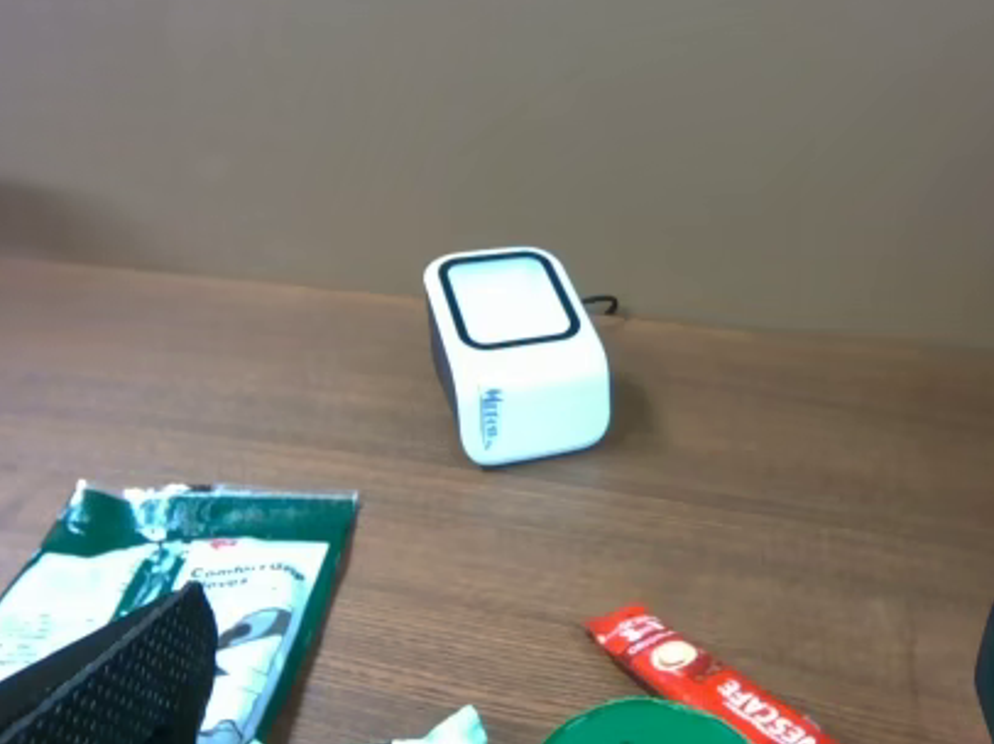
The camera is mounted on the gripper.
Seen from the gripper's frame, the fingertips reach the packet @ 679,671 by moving 1.2 in to the right, 6.6 in down and 5.9 in forward.
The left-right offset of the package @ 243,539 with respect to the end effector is 6.7 in to the left.
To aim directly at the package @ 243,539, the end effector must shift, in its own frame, down.
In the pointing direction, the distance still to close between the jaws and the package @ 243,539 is 9.0 in.
